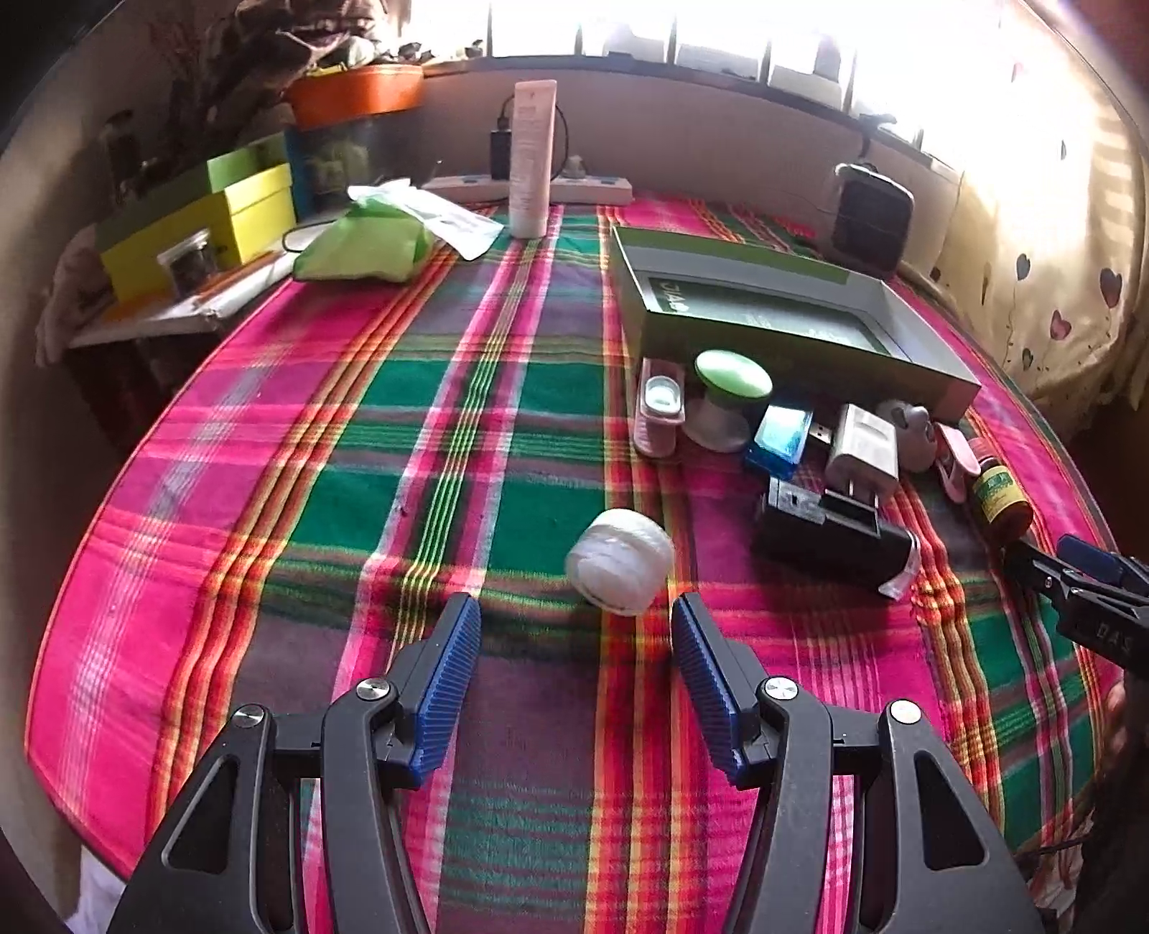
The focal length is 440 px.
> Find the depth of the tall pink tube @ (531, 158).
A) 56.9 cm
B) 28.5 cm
B
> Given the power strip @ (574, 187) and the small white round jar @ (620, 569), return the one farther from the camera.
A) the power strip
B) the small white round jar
A
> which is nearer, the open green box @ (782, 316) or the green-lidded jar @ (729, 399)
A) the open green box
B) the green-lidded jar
B
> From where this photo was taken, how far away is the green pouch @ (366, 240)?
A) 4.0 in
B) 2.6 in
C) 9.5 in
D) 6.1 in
C
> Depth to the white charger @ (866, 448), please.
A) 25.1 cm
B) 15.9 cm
B
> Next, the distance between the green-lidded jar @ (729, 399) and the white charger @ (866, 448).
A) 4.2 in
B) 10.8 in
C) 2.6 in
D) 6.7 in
C
